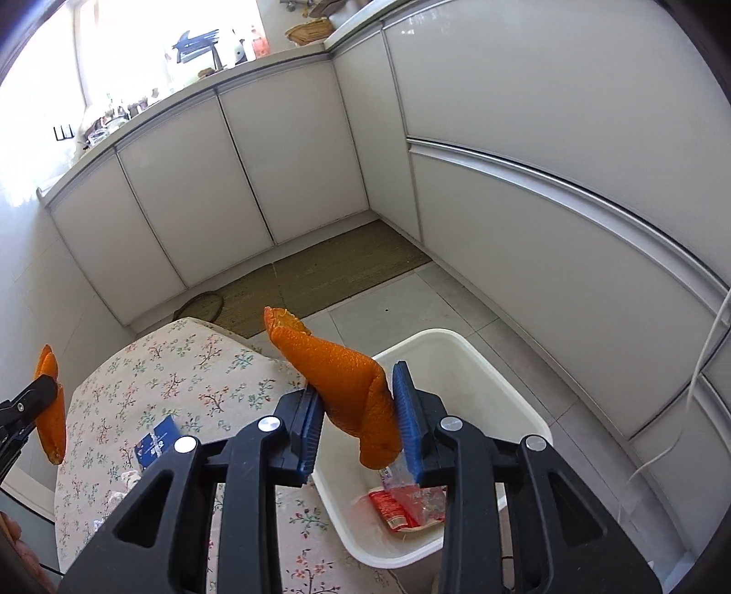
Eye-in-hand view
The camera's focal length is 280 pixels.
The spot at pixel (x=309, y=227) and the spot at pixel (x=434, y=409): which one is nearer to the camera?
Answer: the spot at pixel (x=434, y=409)
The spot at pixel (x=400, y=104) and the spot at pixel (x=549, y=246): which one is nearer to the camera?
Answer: the spot at pixel (x=549, y=246)
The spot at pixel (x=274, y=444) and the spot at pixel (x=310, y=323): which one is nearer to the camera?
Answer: the spot at pixel (x=274, y=444)
